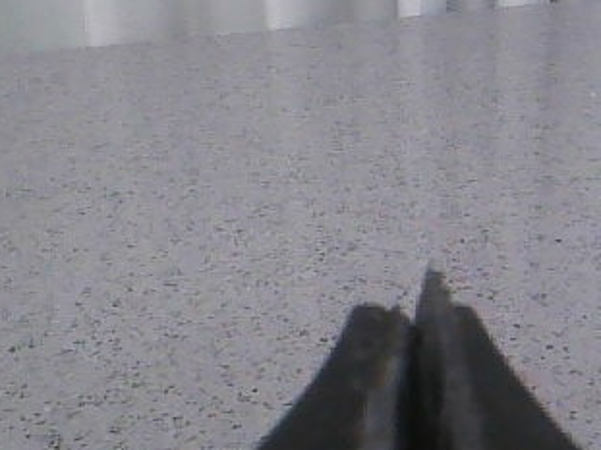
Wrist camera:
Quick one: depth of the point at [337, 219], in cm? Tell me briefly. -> From where the picture was taken, the point at [337, 219] is about 47.6 centimeters away.
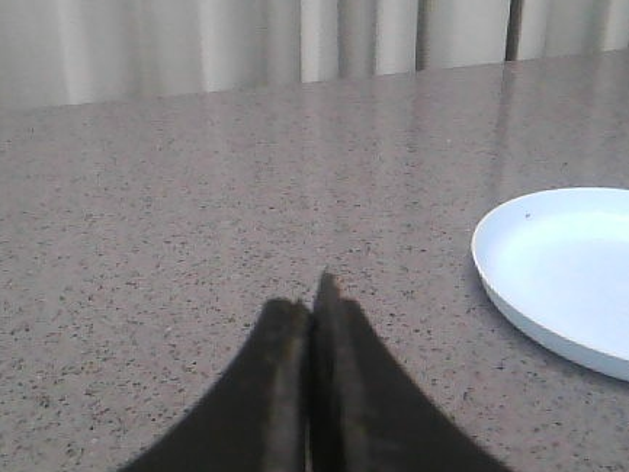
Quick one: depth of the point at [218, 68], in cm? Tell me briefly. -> From where the picture was taken, the point at [218, 68] is about 73.7 centimeters away.
